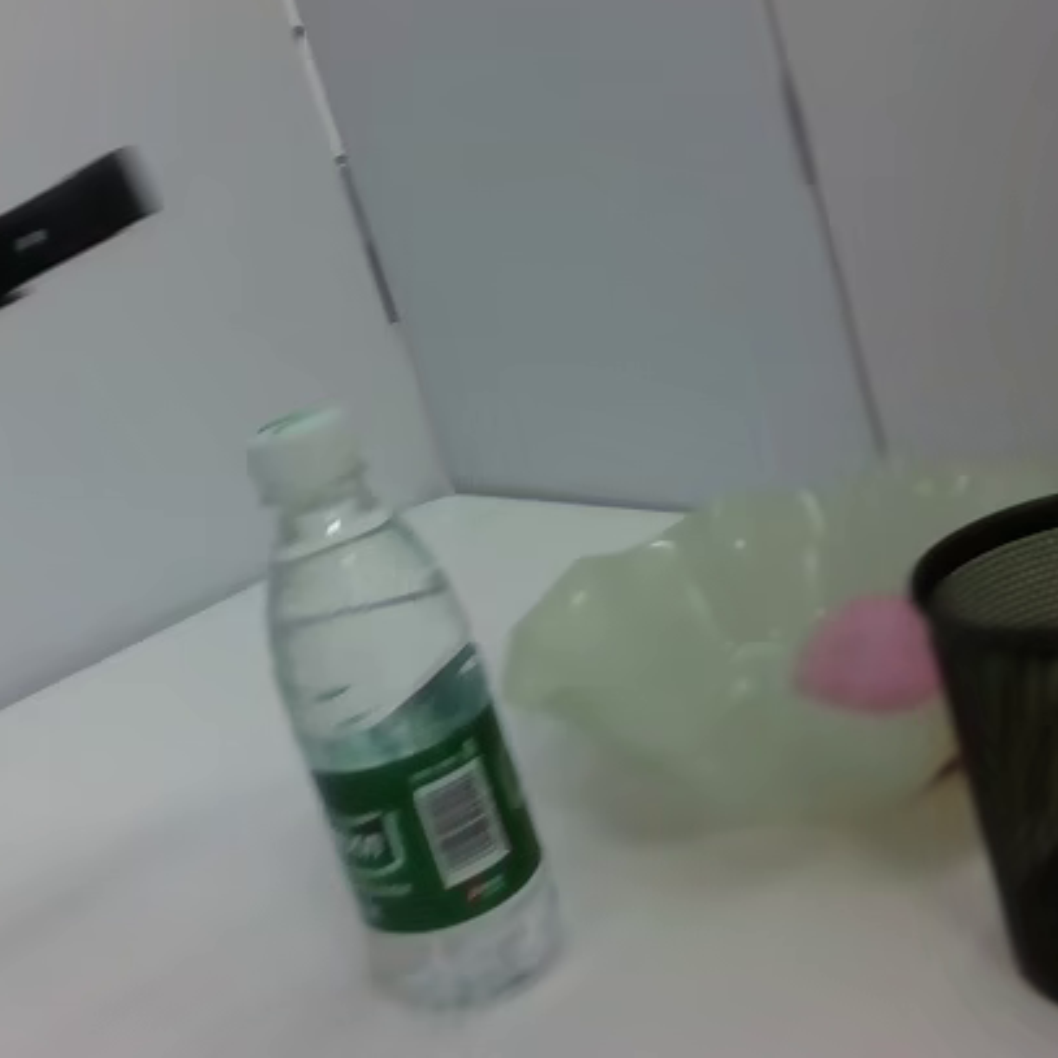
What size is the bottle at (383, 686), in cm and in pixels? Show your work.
True size ~ 18.0 cm
Endpoints: (296, 414), (484, 1000)
Apparent size = sqrt((484 - 296)**2 + (1000 - 414)**2) = 615 px
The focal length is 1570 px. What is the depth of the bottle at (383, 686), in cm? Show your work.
Depth = focal length * true size / apparent size = 1570 * 18.0 / 615 = 46.0 cm
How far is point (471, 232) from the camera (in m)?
0.915
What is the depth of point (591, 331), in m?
0.856
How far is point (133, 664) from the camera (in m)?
0.915
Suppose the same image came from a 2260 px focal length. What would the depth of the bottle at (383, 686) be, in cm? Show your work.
Depth = focal length * true size / apparent size = 2260 * 18.0 / 615 = 66.1 cm
